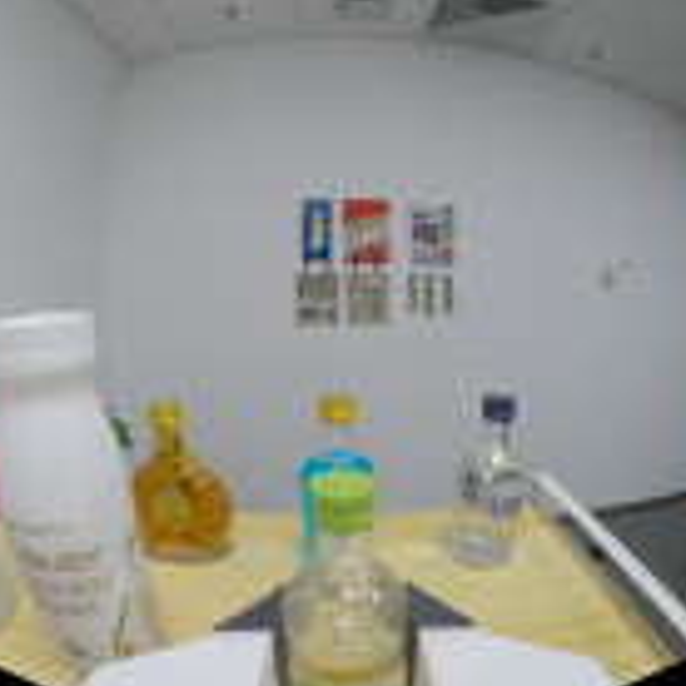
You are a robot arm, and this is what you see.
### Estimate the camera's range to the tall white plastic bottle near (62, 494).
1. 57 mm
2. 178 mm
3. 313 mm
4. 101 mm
4

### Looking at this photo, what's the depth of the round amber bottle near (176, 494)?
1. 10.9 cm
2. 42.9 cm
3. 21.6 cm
3

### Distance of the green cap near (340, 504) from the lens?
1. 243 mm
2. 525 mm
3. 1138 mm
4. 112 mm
4

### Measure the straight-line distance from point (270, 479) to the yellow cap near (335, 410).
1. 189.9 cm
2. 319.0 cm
1

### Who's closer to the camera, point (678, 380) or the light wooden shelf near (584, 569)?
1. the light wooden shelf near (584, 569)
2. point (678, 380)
1

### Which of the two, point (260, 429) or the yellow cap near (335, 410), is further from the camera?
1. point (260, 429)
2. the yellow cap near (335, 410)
1

